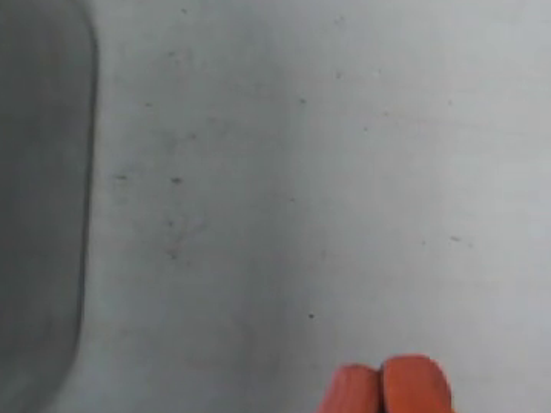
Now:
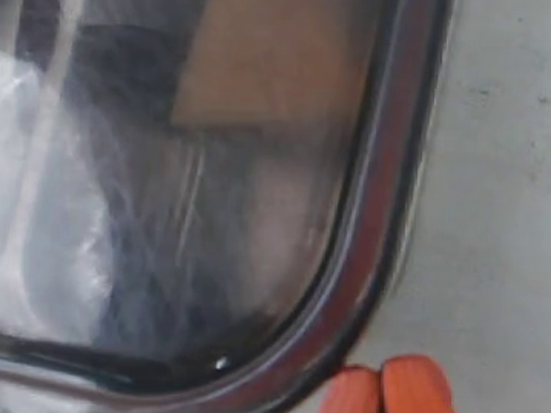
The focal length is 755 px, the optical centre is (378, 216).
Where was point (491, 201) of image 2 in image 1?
[138, 282]
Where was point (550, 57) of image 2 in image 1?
[178, 138]
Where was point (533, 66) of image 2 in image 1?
[164, 148]
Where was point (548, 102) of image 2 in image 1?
[181, 181]
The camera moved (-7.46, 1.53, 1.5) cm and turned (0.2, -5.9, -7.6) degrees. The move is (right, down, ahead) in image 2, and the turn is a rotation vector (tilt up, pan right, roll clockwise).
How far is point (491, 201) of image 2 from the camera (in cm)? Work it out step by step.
Match in image 1: (138, 282)
Lens distortion: small
With the camera's turn undone = (138, 282) rotated by (-0.2, 5.9, 7.6) degrees = (214, 256)
Parallax in x = 214 - 491 = -277 px
Pixels from centre = 214 - 378 = -164 px
Depth = (focal length × move right - pixels from centre × move ahead) / parallax = (755 × (-7.46) - (-164) × 1.5) / (-277) = (-5632.3 - (-246)) / (-277) = -5386.3 / (-277) = 19.4 cm
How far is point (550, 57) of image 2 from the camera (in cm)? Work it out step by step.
Match in image 1: (178, 138)
Lens distortion: small
With the camera's turn undone = (178, 138) rotated by (-0.2, 5.9, 7.6) degrees = (271, 122)
Parallax in x = 271 - 550 = -279 px
Pixels from centre = 271 - 378 = -107 px
Depth = (focal length × move right - pixels from centre × move ahead) / parallax = (755 × (-7.46) - (-107) × 1.5) / (-279) = (-5632.3 - (-160.5)) / (-279) = -5471.8 / (-279) = 19.6 cm
